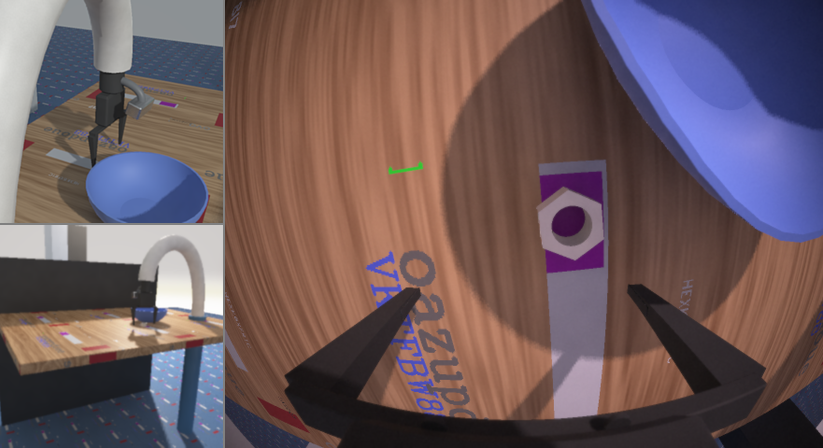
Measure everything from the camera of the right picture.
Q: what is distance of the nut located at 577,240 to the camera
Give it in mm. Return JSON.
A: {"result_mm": 115}
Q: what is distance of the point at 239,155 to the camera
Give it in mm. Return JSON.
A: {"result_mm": 110}
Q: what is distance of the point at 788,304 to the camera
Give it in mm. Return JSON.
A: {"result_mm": 139}
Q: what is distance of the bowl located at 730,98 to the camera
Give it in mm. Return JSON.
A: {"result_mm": 103}
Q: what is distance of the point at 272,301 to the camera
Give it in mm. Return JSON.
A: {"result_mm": 136}
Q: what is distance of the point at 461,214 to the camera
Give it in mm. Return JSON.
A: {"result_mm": 121}
